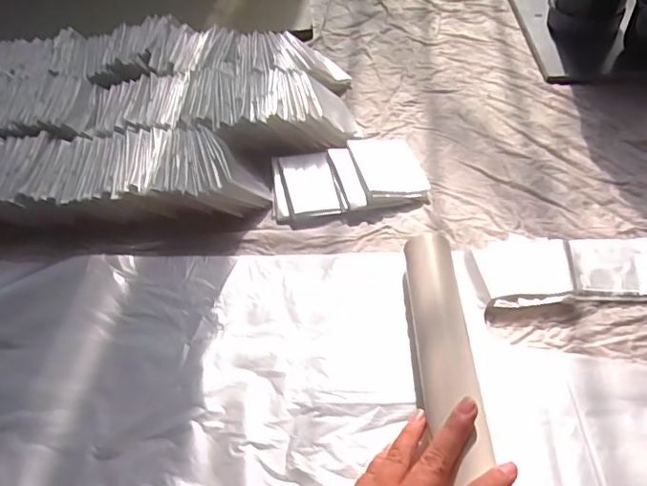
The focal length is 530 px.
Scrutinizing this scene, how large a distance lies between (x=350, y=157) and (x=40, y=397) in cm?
34.9

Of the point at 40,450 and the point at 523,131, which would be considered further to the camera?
the point at 523,131

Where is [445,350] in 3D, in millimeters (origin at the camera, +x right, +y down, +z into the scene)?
(87, 77, 380)

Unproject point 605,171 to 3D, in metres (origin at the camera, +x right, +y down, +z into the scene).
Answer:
(0.285, -0.072, 0.539)

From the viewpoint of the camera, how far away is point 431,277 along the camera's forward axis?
421 millimetres

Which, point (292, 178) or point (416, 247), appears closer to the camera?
point (416, 247)

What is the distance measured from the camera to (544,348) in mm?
414

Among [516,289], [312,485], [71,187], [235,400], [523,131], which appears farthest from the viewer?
[523,131]

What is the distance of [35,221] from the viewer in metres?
0.499

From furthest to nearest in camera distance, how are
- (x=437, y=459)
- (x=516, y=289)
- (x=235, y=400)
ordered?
1. (x=516, y=289)
2. (x=235, y=400)
3. (x=437, y=459)

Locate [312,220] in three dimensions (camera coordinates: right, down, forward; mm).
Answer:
(-11, -22, 511)

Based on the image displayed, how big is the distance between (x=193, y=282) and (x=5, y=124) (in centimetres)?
27.5

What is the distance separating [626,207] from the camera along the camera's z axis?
1.649ft

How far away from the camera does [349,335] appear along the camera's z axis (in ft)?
1.401

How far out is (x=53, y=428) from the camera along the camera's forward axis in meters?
0.385

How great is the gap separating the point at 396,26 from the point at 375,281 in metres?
0.448

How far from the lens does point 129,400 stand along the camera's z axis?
393 millimetres

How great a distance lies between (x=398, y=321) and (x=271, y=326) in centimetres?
10.3

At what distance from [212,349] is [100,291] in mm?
119

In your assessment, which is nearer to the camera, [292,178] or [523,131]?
[292,178]

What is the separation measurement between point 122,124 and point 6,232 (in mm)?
157

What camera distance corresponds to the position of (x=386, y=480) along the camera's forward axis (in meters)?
0.322

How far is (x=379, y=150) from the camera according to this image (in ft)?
1.854
